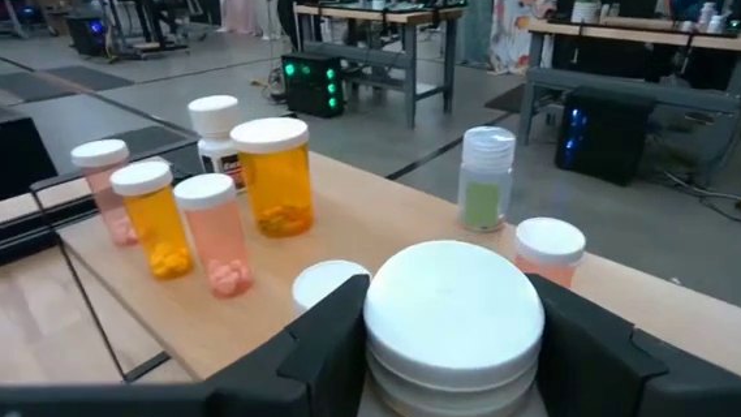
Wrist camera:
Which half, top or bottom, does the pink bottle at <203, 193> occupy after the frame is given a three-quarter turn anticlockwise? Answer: Top
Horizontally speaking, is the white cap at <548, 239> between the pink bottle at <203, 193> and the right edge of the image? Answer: Yes
